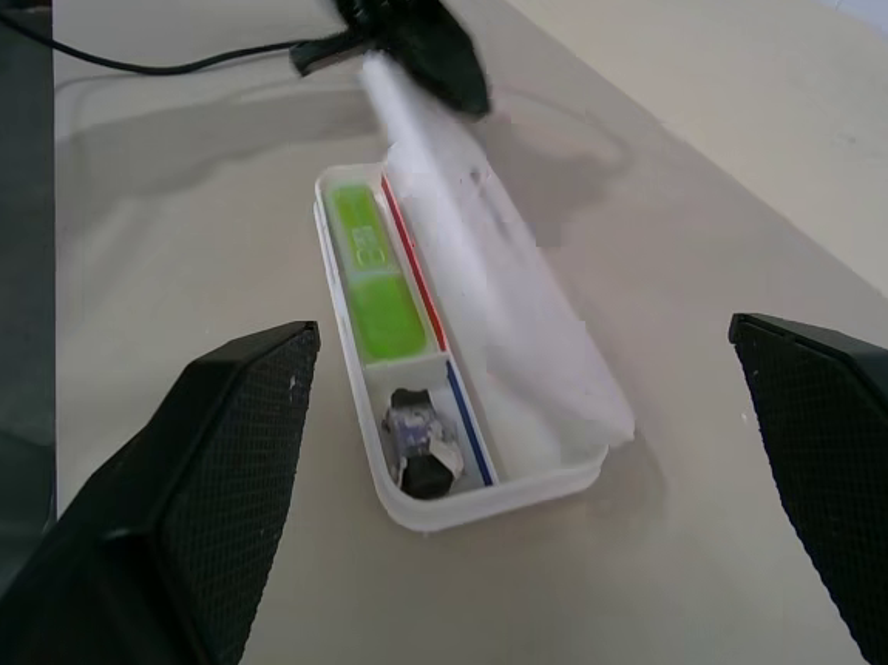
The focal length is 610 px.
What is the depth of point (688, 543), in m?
0.218
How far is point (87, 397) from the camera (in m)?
0.238
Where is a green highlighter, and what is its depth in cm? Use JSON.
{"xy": [388, 327], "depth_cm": 26.0}
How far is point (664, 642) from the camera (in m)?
0.193
